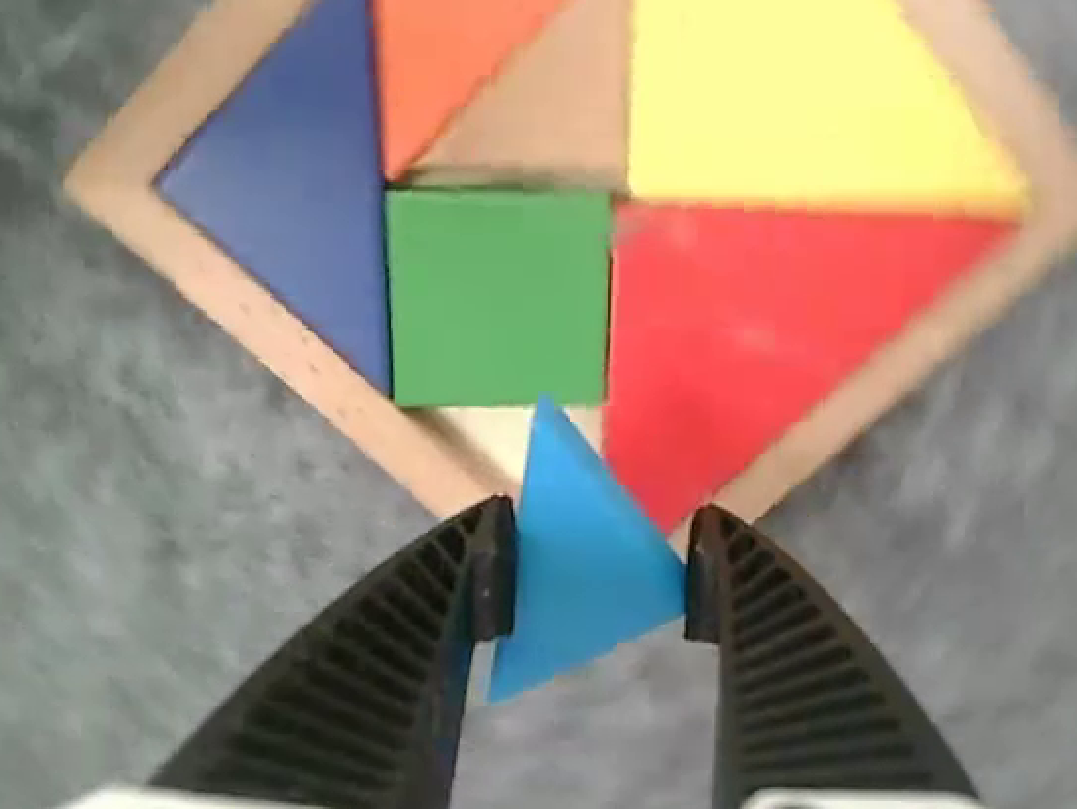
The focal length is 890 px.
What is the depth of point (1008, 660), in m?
0.189
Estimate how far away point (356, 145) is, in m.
0.140
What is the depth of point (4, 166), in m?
0.142
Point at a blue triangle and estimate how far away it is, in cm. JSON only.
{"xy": [277, 178], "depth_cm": 14.1}
